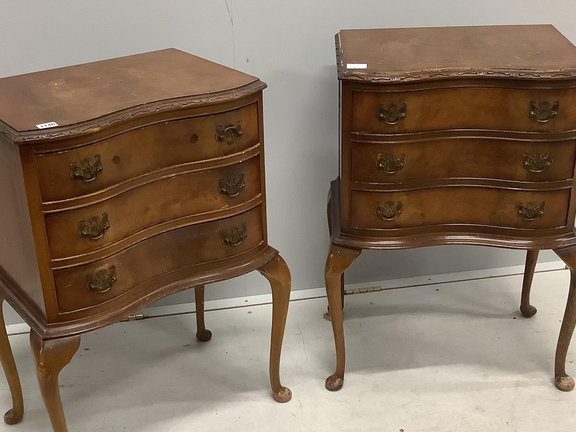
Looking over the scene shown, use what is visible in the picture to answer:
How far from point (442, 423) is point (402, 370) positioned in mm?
281

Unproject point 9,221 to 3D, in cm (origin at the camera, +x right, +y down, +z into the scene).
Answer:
(-71, 1, 194)

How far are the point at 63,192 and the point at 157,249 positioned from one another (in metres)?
0.34

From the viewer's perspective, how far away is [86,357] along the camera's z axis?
270 cm

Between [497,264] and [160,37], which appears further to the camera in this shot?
[497,264]

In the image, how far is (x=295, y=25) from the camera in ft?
8.60

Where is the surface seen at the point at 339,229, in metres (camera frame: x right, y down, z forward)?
(0.16, 0.04, 2.36)

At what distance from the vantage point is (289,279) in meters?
2.31

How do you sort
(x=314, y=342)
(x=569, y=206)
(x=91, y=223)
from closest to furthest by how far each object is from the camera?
1. (x=91, y=223)
2. (x=569, y=206)
3. (x=314, y=342)

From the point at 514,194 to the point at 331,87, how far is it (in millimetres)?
807

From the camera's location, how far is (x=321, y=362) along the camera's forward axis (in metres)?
2.65

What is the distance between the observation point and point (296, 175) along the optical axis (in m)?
2.84

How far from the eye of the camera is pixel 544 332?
279 cm

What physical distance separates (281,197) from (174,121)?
100cm

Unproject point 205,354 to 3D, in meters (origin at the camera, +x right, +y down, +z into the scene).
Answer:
(-0.29, 0.49, 2.70)

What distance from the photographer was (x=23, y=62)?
8.17 feet

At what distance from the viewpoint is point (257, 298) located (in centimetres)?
301

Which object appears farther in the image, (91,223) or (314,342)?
(314,342)

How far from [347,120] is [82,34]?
96 centimetres

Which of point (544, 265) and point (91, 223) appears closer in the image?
point (91, 223)

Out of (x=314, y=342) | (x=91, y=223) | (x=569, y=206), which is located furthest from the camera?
(x=314, y=342)

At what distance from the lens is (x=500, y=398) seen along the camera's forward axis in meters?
2.46

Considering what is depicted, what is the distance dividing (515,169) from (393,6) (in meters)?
0.80
